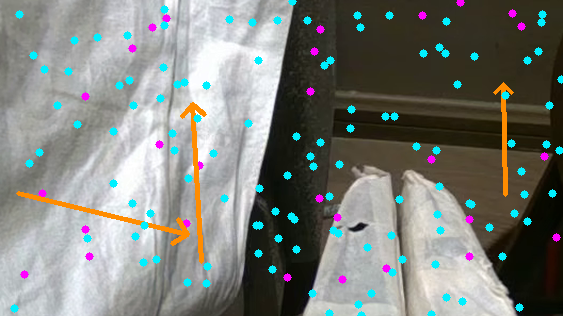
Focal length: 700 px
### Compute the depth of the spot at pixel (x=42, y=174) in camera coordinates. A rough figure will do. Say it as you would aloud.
Nineteen centimetres

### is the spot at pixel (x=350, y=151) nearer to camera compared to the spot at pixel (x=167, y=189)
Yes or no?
No

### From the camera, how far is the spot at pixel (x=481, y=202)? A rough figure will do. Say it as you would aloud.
One hundred five centimetres

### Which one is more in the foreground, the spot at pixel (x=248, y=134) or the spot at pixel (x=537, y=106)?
The spot at pixel (x=248, y=134)

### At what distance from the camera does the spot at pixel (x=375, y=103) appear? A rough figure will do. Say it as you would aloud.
One hundred five centimetres

